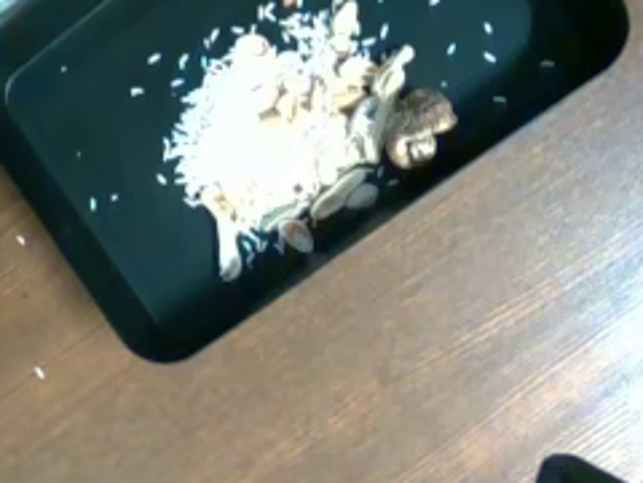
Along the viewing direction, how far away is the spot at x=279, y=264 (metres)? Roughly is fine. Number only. 0.45
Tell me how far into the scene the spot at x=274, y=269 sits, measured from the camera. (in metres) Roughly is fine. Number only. 0.45
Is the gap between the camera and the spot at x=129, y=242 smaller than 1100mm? Yes
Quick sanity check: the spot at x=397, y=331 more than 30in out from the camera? No
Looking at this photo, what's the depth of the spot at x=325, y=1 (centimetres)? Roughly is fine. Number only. 44
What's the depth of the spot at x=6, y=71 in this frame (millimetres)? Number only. 439
